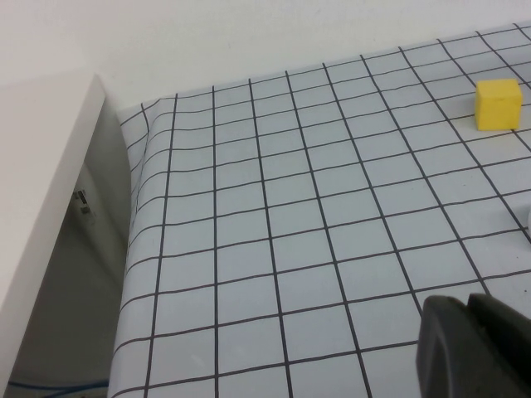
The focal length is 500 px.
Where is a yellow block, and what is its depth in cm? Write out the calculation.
Location: (498, 104)
Opposite edges: (498, 79), (498, 130)
Apparent size = 130 − 79 = 51 px
Actual size ≈ 5.1 cm
Distance = focal length × actual size ÷ apparent size = 500 × 5.1 ÷ 51 = 50.0 cm
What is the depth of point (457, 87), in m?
0.578
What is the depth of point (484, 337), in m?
0.092
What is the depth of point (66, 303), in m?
0.844
